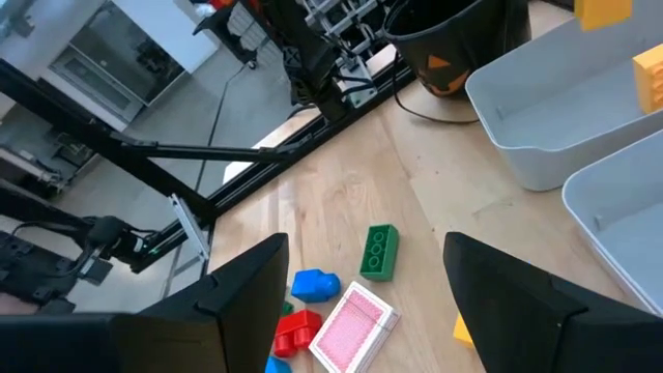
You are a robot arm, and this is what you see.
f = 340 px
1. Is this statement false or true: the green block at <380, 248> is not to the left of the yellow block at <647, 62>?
false
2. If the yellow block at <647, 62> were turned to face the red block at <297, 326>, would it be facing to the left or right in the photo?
left
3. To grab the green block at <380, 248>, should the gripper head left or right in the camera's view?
right
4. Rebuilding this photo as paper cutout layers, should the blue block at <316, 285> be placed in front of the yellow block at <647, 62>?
no
